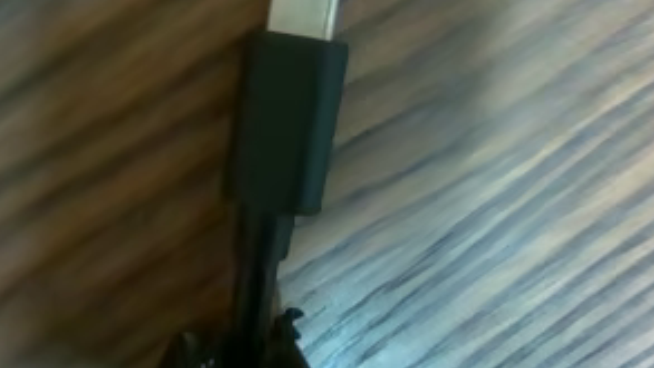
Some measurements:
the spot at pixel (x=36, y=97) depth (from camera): 9 centimetres
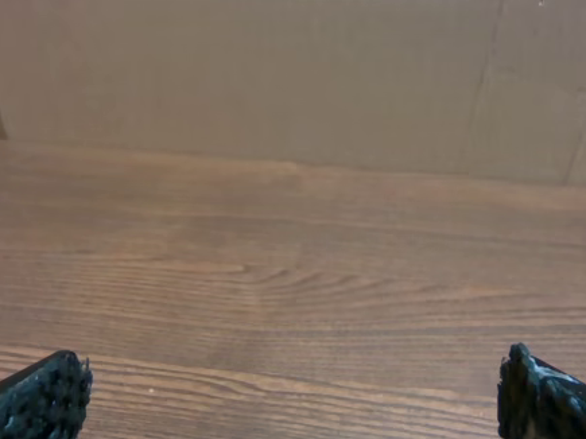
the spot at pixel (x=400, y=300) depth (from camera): 37 centimetres
